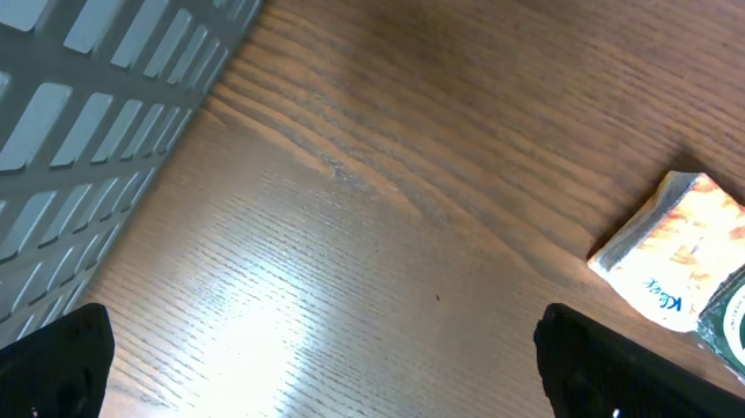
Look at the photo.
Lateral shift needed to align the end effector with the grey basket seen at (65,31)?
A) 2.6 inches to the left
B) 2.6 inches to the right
A)
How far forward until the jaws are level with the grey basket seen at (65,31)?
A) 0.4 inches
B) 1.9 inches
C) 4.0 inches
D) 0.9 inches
B)
